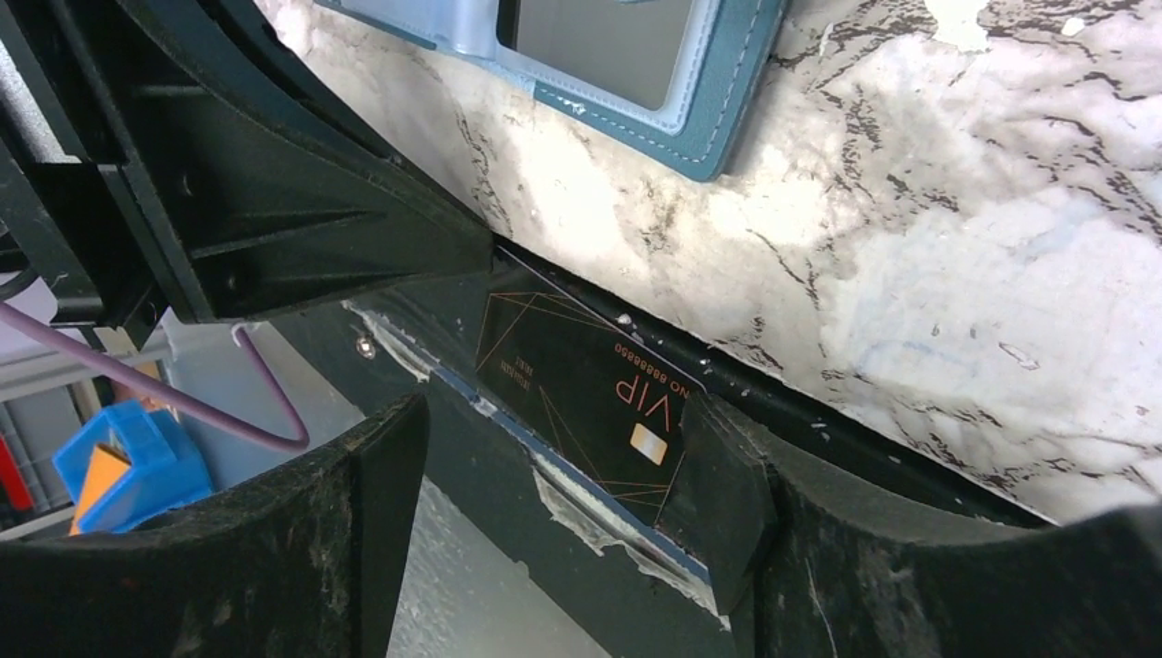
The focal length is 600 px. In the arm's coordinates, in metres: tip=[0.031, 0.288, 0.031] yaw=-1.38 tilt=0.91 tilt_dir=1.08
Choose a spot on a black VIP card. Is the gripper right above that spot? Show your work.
Black VIP card: at (591, 390)
Spot straight below the gripper: (623, 376)
Gap right in the image ≈ -0.013 m
Gap up in the image ≈ -0.009 m
Image right, in the arm's axes = (cos(yaw), sin(yaw)) = (cos(-1.38), sin(-1.38)) = (0.190, -0.982)
Image up, in the arm's axes = (-sin(yaw), cos(yaw)) = (0.982, 0.190)
Move = gap right × image right + gap up × image up = -0.013 × (0.190, -0.982) + (-0.009) × (0.982, 0.190) = (-0.011, 0.011) m
Goal = tip + move = (0.031, 0.288) + (-0.011, 0.011) = (0.020, 0.299) m
Distance to move = √((-0.011)² + 0.011²) = 0.016 m
Lined up (within 0.02 m)? 0.016 < 0.02, so yes
